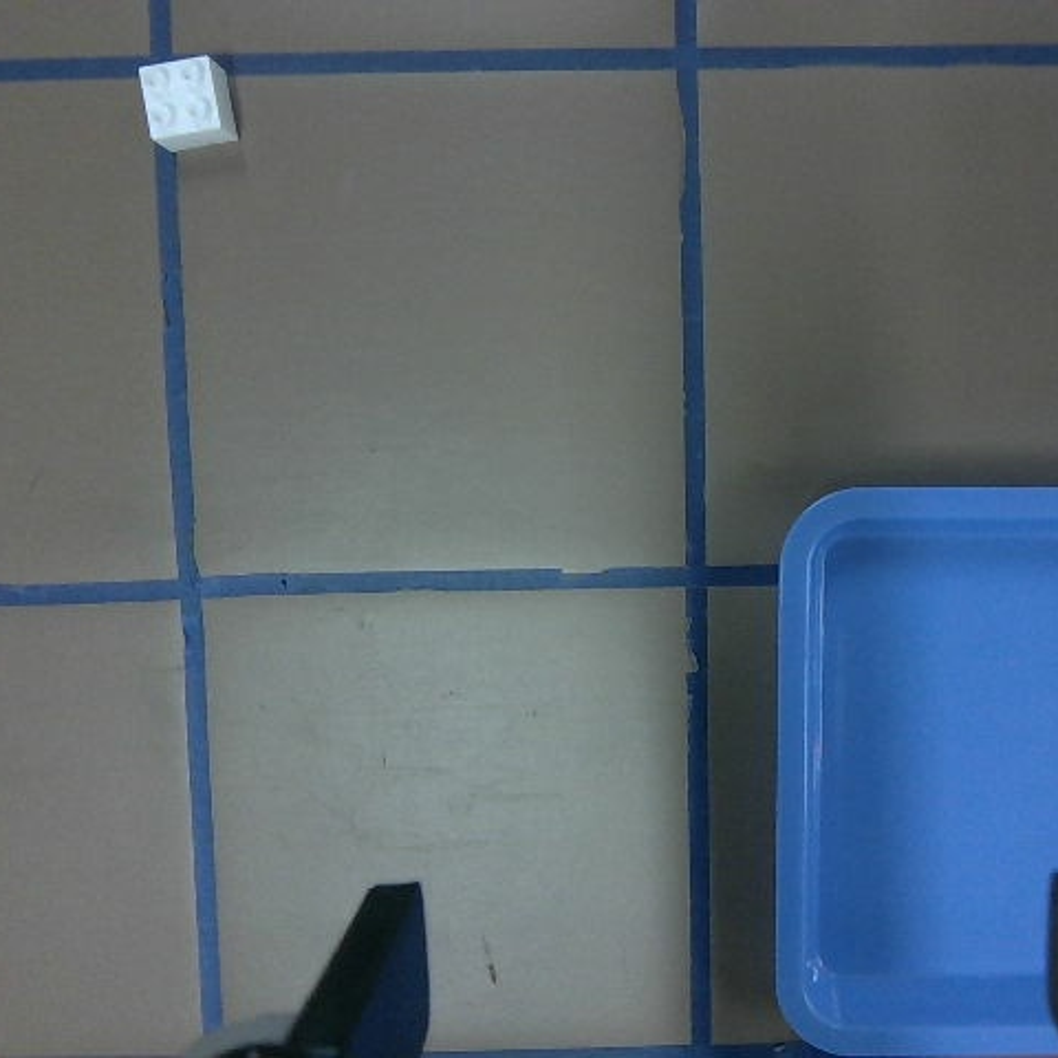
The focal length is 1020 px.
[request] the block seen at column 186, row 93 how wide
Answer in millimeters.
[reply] Approximately 35 millimeters.
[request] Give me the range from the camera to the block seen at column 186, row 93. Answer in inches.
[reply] It's 17.5 inches away.
